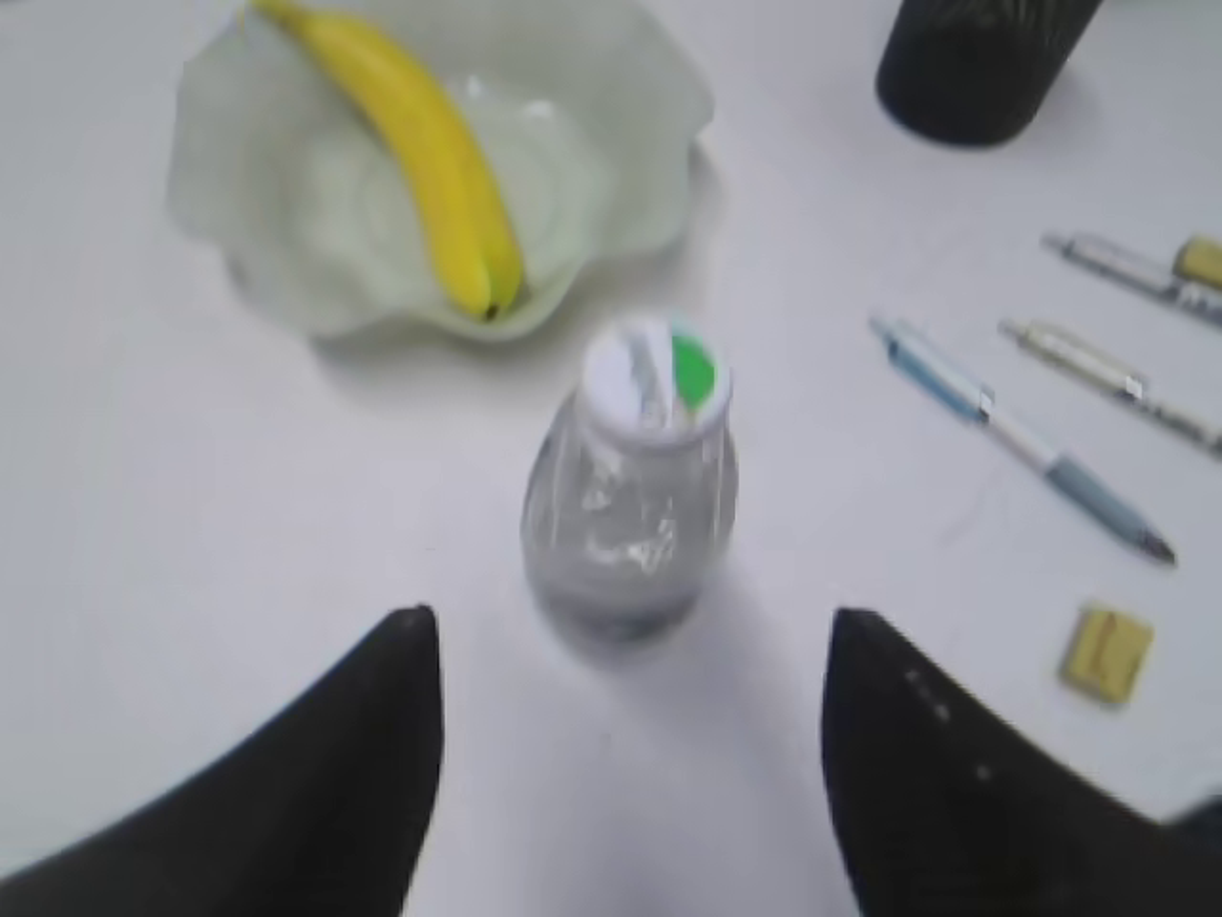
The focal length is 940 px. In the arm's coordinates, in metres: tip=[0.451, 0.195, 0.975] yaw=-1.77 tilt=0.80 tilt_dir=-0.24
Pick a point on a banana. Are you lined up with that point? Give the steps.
Banana: pixel (405, 104)
Going straight down, the gripper lands at: (595, 798)
Gap right in the picture ≈ -0.082 m
Gap up in the picture ≈ 0.264 m
Picture right, in the arm's axes = (cos(yaw), sin(yaw)) = (cos(-1.77), sin(-1.77)) = (-0.198, -0.980)
Picture up, in the arm's axes = (-sin(yaw), cos(yaw)) = (0.980, -0.198)
Move = gap right * picture right + gap up * picture up = -0.082 * (-0.198, -0.980) + 0.264 * (0.980, -0.198) = (0.275, 0.028) m
Goal = tip + move = (0.451, 0.195) + (0.275, 0.028) = (0.726, 0.223) m
Length of the move = sqrt(0.275^2 + 0.028^2) = 0.276 m
Lined up (within 0.02 m)? 0.276 >= 0.02, so no
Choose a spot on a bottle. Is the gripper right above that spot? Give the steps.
Bottle: pixel (634, 478)
Going straight down, the gripper lands at: (595, 798)
Gap right in the picture ≈ 0.004 m
Gap up in the picture ≈ 0.056 m
Picture right, in the arm's axes = (cos(yaw), sin(yaw)) = (cos(-1.77), sin(-1.77)) = (-0.198, -0.980)
Picture up, in the arm's axes = (-sin(yaw), cos(yaw)) = (0.980, -0.198)
Move = gap right * picture right + gap up * picture up = 0.004 * (-0.198, -0.980) + 0.056 * (0.980, -0.198) = (0.054, -0.015) m
Goal = tip + move = (0.451, 0.195) + (0.054, -0.015) = (0.505, 0.180) m
Length of the move = sqrt(0.054^2 + (-0.015)^2) = 0.056 m
Lined up (within 0.02 m)? 0.056 >= 0.02, so no
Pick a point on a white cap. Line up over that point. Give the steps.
White cap: pixel (655, 386)
Going straight down, the gripper lands at: (595, 798)
Gap right in the picture ≈ 0.007 m
Gap up in the picture ≈ 0.067 m
Picture right, in the arm's axes = (cos(yaw), sin(yaw)) = (cos(-1.77), sin(-1.77)) = (-0.198, -0.980)
Picture up, in the arm's axes = (-sin(yaw), cos(yaw)) = (0.980, -0.198)
Move = gap right * picture right + gap up * picture up = 0.007 * (-0.198, -0.980) + 0.067 * (0.980, -0.198) = (0.064, -0.020) m
Goal = tip + move = (0.451, 0.195) + (0.064, -0.020) = (0.515, 0.175) m
Length of the move = sqrt(0.064^2 + (-0.020)^2) = 0.067 m
Lined up before moving (within 0.02 m)? 0.067 >= 0.02, so no
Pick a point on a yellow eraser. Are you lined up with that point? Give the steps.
Yellow eraser: pixel (1110, 644)
Going straight down, the gripper lands at: (595, 798)
Gap right in the picture ≈ 0.176 m
Gap up in the picture ≈ 0.051 m
Picture right, in the arm's axes = (cos(yaw), sin(yaw)) = (cos(-1.77), sin(-1.77)) = (-0.198, -0.980)
Picture up, in the arm's axes = (-sin(yaw), cos(yaw)) = (0.980, -0.198)
Move = gap right * picture right + gap up * picture up = 0.176 * (-0.198, -0.980) + 0.051 * (0.980, -0.198) = (0.015, -0.183) m
Goal = tip + move = (0.451, 0.195) + (0.015, -0.183) = (0.466, 0.012) m
Length of the move = sqrt(0.015^2 + (-0.183)^2) = 0.184 m
Lined up (within 0.02 m)? 0.184 >= 0.02, so no
